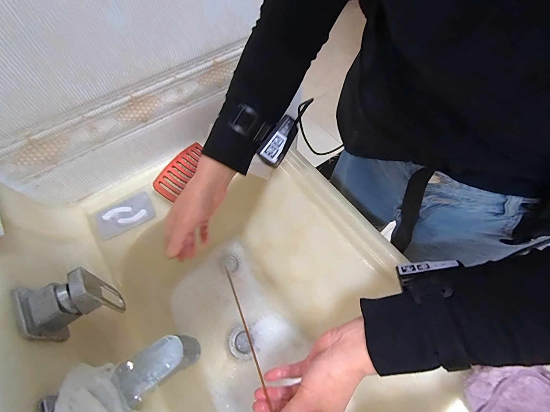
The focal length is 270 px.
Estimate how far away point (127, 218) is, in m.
0.477
